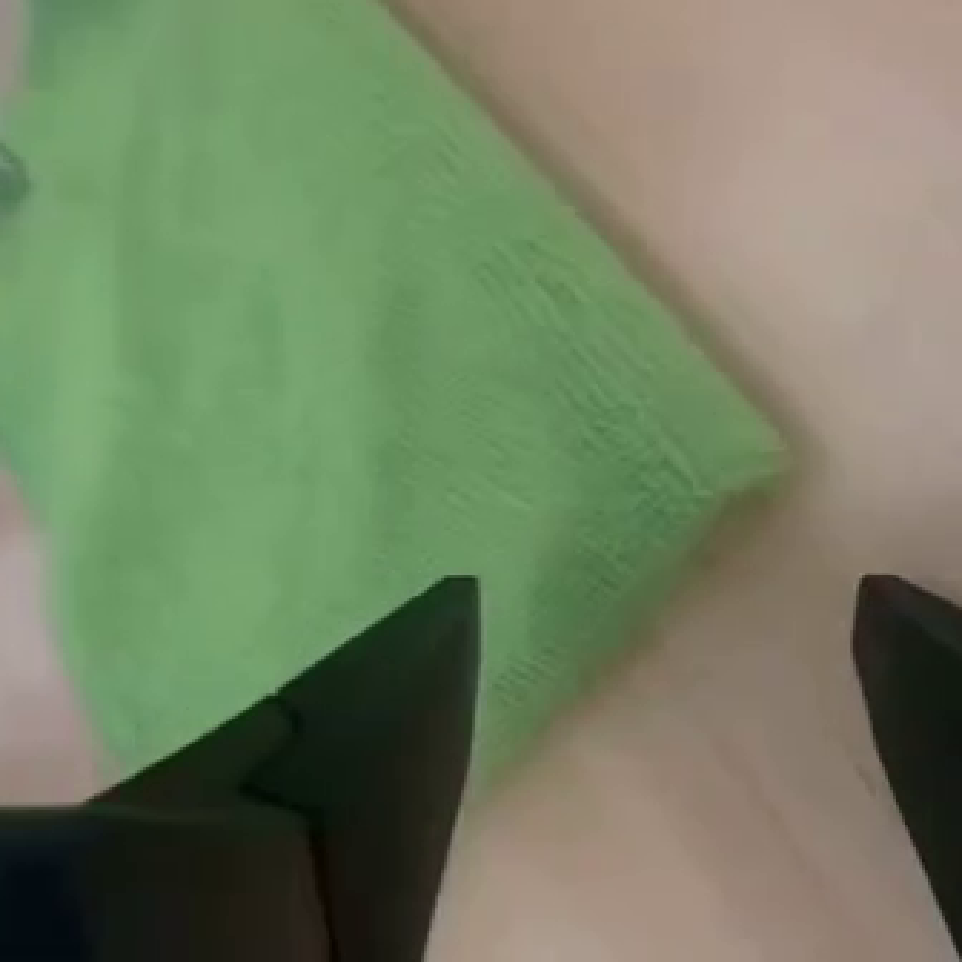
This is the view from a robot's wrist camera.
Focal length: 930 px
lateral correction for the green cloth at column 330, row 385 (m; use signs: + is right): -0.061
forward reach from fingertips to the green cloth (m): 0.071
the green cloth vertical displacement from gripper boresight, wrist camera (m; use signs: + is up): 0.006
